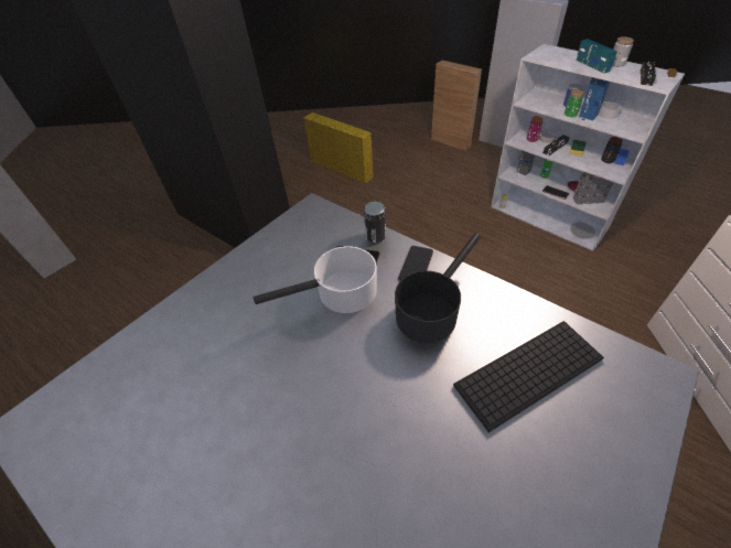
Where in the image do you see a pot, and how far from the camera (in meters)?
(340, 277), 1.220 meters

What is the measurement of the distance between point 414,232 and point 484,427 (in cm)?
184.1

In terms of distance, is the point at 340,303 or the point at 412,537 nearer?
the point at 412,537

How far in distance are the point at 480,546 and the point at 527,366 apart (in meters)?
0.397

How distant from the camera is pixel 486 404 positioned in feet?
2.991

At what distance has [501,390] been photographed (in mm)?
931

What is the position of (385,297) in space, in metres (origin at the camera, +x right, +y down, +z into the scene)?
(0.057, 0.066, 1.163)

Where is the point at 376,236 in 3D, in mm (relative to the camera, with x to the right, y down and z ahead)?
(36, -119, 1293)

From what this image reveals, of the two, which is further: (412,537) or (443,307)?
(443,307)

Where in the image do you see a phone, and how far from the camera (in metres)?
(416, 260), 1.242 metres

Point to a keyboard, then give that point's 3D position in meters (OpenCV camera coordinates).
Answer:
(526,375), at (0.381, 0.240, 0.952)

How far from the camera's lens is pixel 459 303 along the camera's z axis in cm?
103.7

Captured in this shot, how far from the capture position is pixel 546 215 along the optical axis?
2.656m

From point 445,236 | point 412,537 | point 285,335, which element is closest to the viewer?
point 412,537

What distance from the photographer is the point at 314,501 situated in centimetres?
82.0

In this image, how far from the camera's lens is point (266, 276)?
1246 mm

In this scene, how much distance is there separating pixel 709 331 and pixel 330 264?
1.623 metres

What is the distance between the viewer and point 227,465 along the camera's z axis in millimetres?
878

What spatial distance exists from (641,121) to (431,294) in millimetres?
1730

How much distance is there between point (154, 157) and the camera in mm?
2504
